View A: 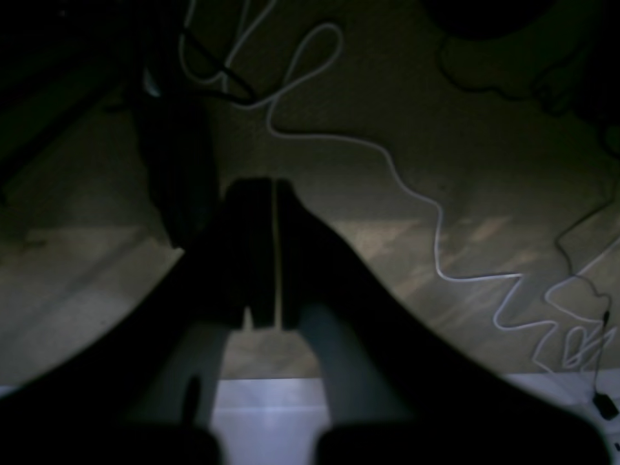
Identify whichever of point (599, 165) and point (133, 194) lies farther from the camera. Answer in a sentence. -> Comparing point (599, 165) with point (133, 194), the object at greater depth is point (599, 165).
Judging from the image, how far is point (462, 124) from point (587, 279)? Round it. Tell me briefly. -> As the crow flies, point (462, 124) to point (587, 279) is 21 inches.
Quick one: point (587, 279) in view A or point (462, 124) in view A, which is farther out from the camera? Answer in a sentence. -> Of the pair point (462, 124) in view A and point (587, 279) in view A, the one farther out is point (587, 279) in view A.
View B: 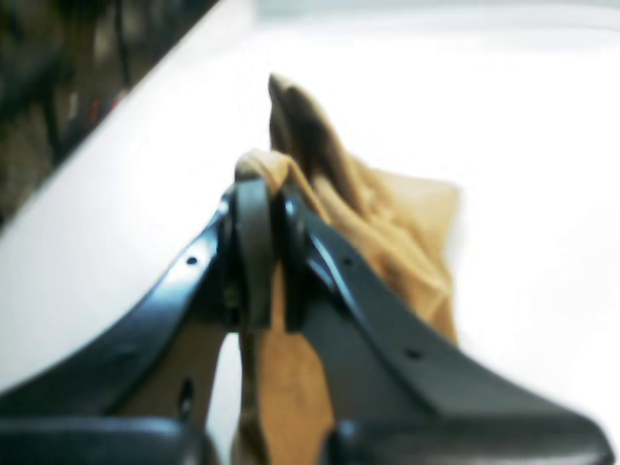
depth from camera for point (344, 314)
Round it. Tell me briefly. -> Point (344, 314) lies at roughly 3 inches from the camera.
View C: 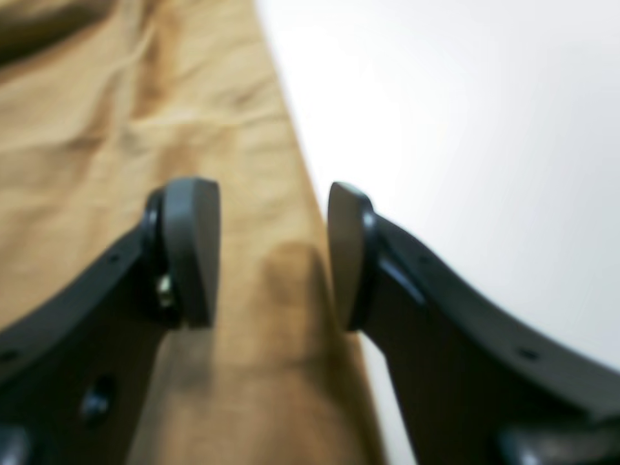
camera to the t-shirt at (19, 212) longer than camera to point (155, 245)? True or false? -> True
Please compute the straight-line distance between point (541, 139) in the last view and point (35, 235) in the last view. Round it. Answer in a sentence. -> Point (541, 139) in the last view and point (35, 235) in the last view are 9 inches apart.
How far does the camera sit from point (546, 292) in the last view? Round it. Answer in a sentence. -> Looking through the camera, point (546, 292) in the last view is about 6 inches away.
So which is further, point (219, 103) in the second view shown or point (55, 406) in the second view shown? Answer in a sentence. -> Of point (219, 103) in the second view shown and point (55, 406) in the second view shown, the one with the larger depth is point (219, 103) in the second view shown.
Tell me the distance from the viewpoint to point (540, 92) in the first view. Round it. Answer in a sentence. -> Measured from the camera, point (540, 92) in the first view is 23 inches away.
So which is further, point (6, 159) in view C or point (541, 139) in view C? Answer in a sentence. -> Checking point (6, 159) in view C against point (541, 139) in view C, the farther from the camera turns out to be point (541, 139) in view C.
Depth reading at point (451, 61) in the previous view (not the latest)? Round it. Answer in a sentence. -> Looking through the camera, point (451, 61) in the previous view (not the latest) is about 20 inches away.
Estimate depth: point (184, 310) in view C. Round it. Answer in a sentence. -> The camera is separated from point (184, 310) in view C by 3 inches.
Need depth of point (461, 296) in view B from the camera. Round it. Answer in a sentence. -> The distance between the lens and point (461, 296) in view B is 12 inches.
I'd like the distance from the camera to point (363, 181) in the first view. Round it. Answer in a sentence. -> Judging by eye, point (363, 181) in the first view is 25 inches from the camera.
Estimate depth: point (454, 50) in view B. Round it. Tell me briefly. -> Point (454, 50) in view B sits 21 inches from the camera.
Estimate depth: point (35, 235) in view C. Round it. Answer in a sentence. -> From the lens, point (35, 235) in view C is about 5 inches away.
